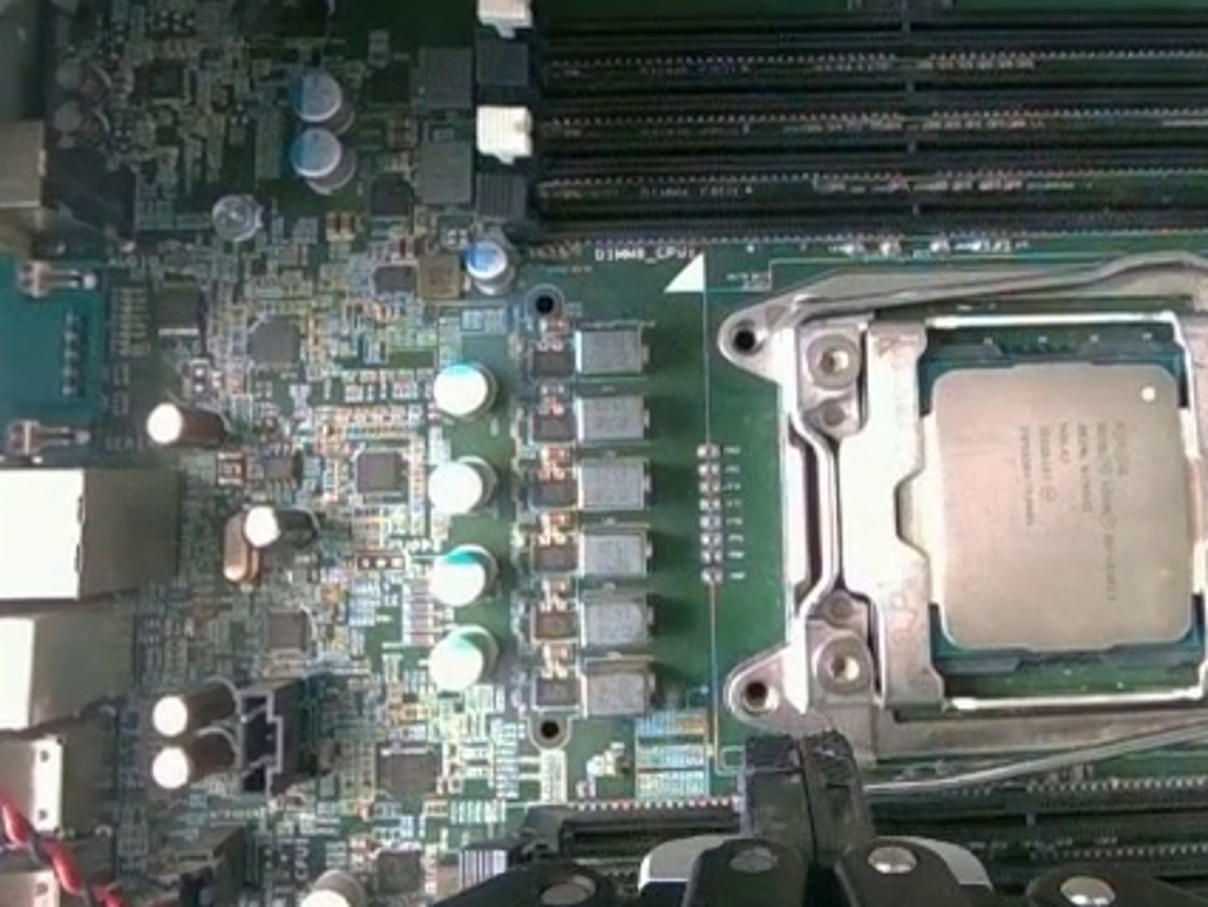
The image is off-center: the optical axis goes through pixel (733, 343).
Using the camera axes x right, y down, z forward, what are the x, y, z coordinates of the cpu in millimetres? (50, 24, 170)
